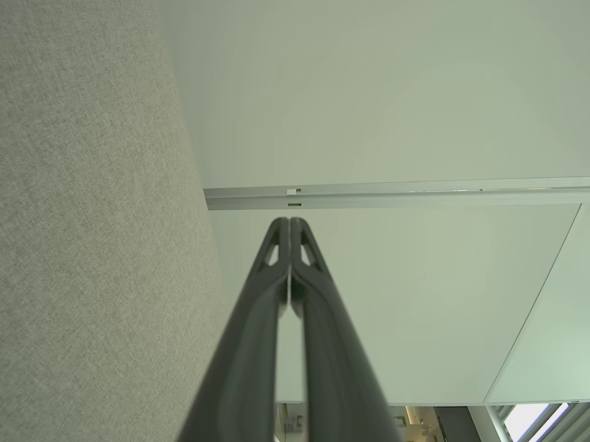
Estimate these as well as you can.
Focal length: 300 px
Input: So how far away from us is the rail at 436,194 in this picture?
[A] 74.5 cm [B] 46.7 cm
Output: A
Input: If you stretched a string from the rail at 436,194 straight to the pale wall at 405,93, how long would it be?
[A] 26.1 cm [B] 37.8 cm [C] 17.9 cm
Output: A
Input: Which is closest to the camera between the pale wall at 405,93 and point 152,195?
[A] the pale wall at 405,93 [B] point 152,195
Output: B
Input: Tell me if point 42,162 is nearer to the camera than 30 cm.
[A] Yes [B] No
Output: A
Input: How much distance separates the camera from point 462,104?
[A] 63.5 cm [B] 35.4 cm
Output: A
